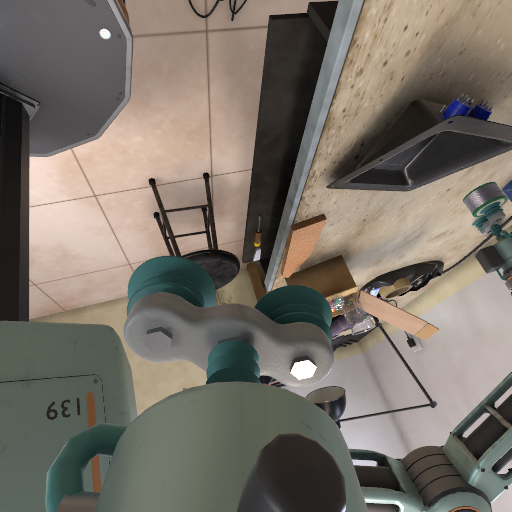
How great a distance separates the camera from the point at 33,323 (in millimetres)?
344

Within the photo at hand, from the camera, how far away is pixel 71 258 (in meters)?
1.74

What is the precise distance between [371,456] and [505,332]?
3.273ft

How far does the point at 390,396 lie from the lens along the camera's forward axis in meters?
2.06

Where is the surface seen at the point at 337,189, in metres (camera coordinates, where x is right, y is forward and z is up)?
(0.145, 0.598, 0.118)

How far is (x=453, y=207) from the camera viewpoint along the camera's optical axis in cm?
82.3

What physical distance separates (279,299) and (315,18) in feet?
1.43

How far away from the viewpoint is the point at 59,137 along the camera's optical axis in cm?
86.1

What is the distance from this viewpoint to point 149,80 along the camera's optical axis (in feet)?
3.50

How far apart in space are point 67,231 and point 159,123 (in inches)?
28.39

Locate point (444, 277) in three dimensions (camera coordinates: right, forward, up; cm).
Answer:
(79.3, 141.8, -9.0)

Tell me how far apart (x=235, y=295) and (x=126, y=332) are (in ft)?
7.44

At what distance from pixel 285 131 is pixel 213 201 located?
3.694ft

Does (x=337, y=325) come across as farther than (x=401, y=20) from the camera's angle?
Yes

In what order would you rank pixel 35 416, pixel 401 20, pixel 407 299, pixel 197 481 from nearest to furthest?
1. pixel 197 481
2. pixel 35 416
3. pixel 401 20
4. pixel 407 299

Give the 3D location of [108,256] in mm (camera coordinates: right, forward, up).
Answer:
(-796, 1819, -3)

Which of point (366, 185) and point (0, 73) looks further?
point (0, 73)

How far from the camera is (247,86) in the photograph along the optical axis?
118.9 cm

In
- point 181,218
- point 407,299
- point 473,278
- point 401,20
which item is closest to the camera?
point 401,20

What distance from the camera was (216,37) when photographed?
3.330 ft

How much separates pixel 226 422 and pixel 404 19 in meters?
0.44

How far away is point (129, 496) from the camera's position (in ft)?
0.17

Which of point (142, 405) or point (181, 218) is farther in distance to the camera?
point (142, 405)
